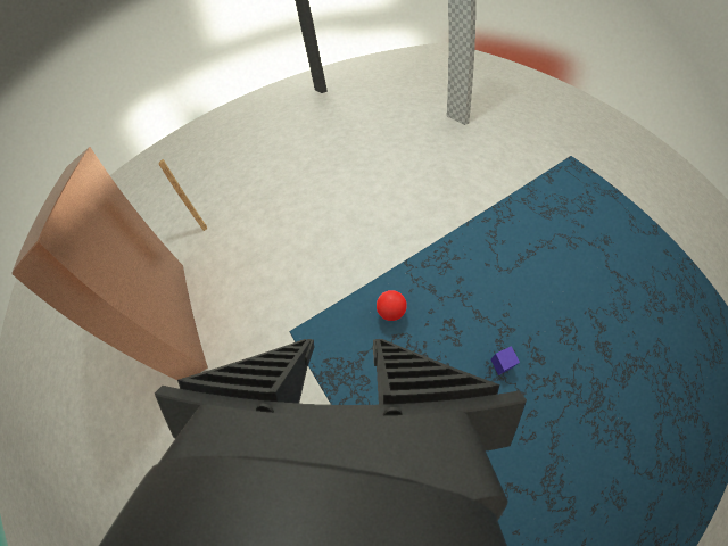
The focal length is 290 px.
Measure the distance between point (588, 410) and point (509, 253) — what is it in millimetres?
354

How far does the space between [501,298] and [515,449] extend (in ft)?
0.90

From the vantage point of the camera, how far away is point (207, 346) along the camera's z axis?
3.999 feet

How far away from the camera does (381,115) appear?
2.30 m

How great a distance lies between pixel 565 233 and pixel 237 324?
1.35m

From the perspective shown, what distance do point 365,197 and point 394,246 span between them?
0.42 meters

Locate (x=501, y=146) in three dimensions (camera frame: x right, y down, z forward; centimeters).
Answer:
(105.2, -97.4, 187.3)

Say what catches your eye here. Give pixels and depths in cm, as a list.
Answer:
- ball (391,305): 45.9 cm
- block (504,361): 39.8 cm

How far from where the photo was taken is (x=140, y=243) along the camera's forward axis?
1055 mm

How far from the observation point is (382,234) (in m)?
1.48

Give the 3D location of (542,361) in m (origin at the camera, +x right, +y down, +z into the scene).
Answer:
(0.309, 0.153, 0.414)

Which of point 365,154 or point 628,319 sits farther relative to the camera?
point 365,154

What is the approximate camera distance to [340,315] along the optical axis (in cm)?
51.4

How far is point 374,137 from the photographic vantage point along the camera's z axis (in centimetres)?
207.4

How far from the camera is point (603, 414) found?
332mm

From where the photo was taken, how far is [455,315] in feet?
1.60

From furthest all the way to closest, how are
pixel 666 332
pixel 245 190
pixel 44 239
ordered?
pixel 245 190
pixel 44 239
pixel 666 332

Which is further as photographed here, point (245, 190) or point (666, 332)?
point (245, 190)
